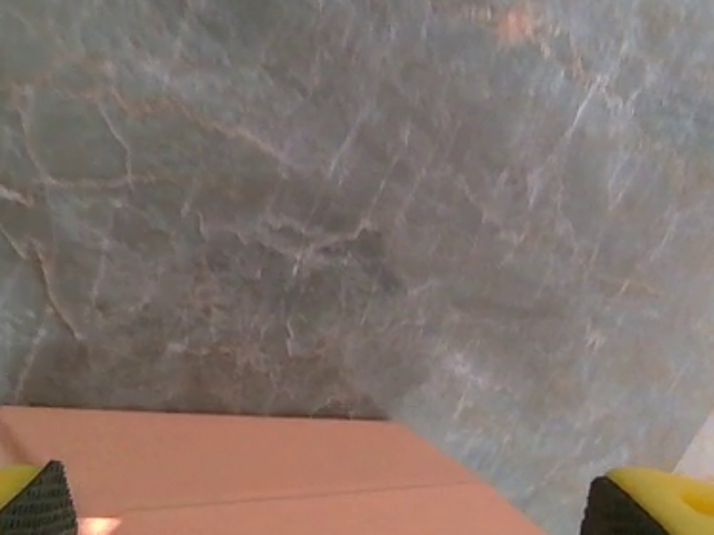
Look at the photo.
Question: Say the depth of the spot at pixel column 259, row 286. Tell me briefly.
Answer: The depth is 7.4 inches.

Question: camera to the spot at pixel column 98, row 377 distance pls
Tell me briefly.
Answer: Approximately 6.5 inches.

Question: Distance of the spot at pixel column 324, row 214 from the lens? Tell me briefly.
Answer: Approximately 7.6 inches.

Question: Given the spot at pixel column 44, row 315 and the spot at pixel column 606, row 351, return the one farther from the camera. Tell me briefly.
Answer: My answer is the spot at pixel column 606, row 351.

